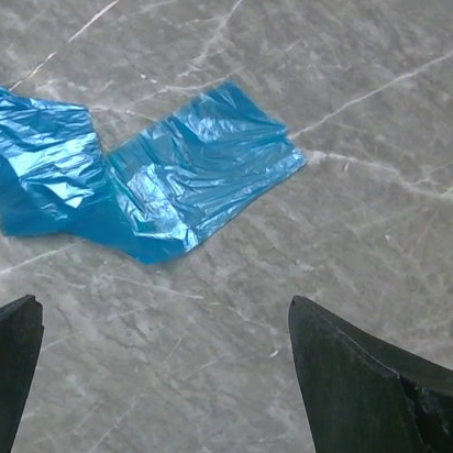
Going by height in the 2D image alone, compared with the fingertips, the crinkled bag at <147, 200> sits higher.
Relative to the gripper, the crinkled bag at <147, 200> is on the left.
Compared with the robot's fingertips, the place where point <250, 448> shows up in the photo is lower.
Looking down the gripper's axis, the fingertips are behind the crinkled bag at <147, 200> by 0.206 metres.
